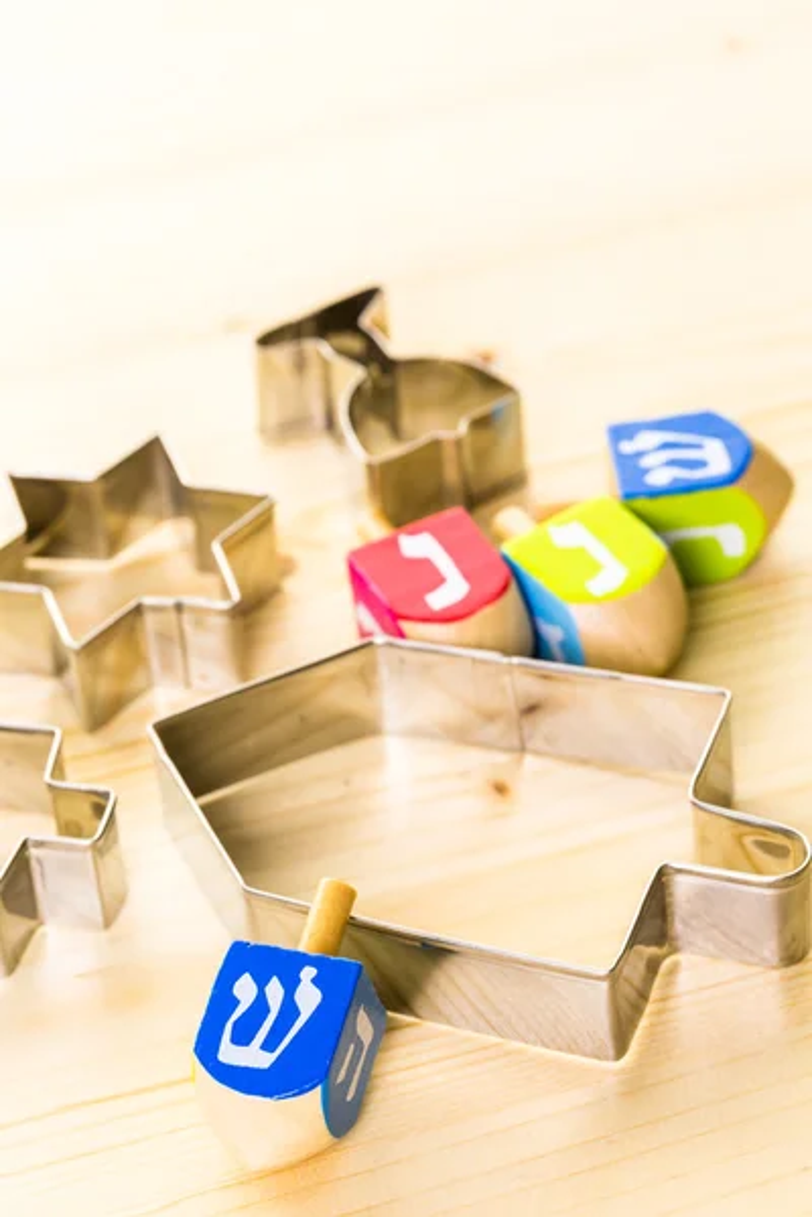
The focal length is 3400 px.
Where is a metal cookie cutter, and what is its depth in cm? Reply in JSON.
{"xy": [392, 410], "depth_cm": 54.0}
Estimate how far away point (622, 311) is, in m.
0.559
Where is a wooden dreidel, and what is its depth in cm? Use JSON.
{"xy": [289, 1041], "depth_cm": 41.2}
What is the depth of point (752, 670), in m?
0.483
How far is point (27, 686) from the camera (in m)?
0.493
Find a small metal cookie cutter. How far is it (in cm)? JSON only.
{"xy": [504, 719], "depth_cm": 47.1}
